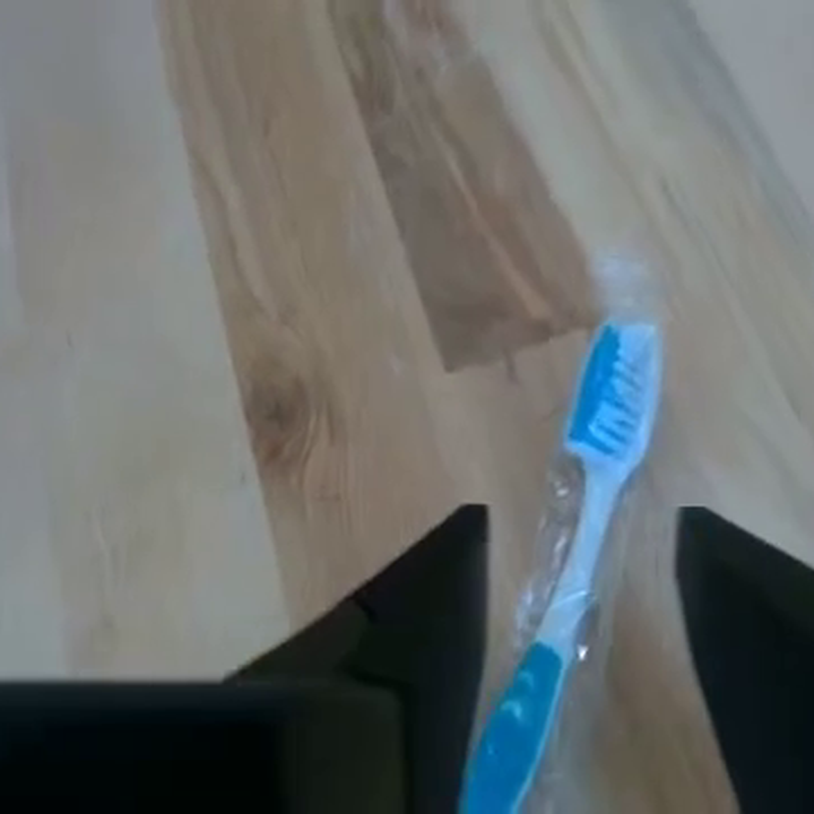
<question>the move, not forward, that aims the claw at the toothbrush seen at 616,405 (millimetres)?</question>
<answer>10 mm right / 5 mm up</answer>
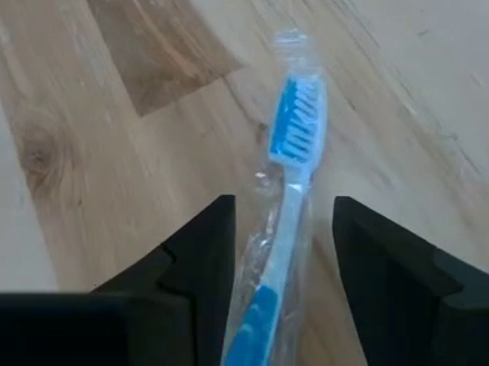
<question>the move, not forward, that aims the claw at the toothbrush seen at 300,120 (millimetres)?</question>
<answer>7 mm right / 17 mm up</answer>
